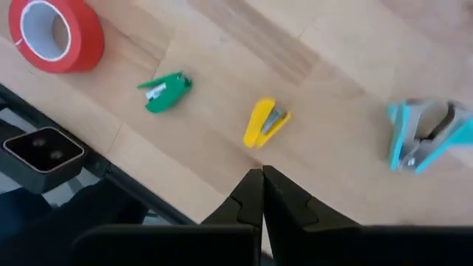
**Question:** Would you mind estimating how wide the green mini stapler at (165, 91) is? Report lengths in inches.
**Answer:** That'd be about 1.0 in.

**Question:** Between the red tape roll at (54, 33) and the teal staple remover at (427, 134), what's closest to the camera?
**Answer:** The teal staple remover is in front.

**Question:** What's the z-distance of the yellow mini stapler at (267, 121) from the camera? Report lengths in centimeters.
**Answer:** Estimated at 17.8 cm.

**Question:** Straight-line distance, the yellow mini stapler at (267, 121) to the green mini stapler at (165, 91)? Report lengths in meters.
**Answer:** I get 0.082 m.

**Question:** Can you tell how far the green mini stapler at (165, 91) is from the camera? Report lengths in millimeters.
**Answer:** Its depth is about 187 mm.

